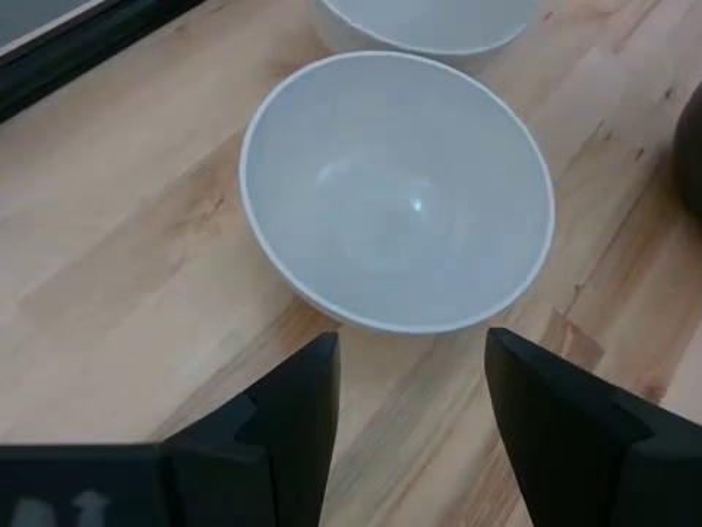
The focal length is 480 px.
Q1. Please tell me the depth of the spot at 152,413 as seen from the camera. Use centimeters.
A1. 23 centimeters.

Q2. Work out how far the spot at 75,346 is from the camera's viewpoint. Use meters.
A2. 0.24 meters.

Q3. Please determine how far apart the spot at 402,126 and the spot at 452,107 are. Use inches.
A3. 1 inch.

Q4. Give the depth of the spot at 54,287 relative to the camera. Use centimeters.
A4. 25 centimeters.

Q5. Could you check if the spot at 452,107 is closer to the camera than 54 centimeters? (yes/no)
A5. Yes.

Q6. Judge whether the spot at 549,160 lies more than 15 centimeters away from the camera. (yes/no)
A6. Yes.

